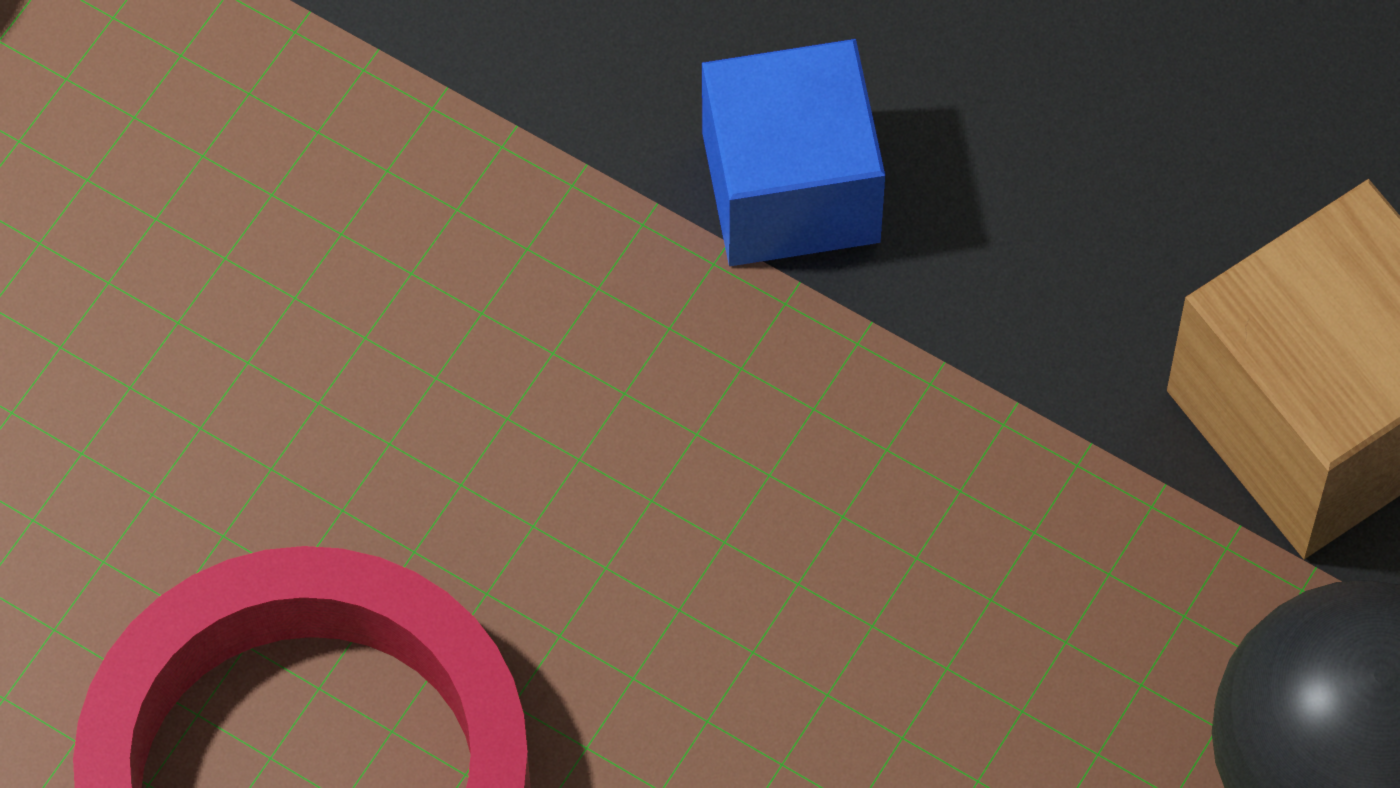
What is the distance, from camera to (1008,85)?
3.980 ft

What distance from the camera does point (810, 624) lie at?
115.3cm

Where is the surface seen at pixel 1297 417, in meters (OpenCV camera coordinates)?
(0.134, 0.005, 1.117)

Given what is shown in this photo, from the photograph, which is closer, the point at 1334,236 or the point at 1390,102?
the point at 1334,236

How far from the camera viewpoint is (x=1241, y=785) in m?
1.093

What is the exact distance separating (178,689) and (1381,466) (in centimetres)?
27.9

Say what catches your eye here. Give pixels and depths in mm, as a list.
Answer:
- block [792, 152]: 1163 mm

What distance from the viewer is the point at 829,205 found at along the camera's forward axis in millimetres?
1170

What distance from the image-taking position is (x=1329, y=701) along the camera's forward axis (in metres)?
1.076

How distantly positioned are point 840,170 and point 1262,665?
0.160m

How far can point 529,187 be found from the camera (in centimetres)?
120.0

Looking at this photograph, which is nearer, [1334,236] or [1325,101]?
[1334,236]

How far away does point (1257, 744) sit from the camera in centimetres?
108.5

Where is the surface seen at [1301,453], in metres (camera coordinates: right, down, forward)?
(0.135, 0.013, 1.121)

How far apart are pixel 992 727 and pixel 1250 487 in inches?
3.33

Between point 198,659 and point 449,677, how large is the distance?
0.197 feet

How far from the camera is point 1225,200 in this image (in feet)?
3.936
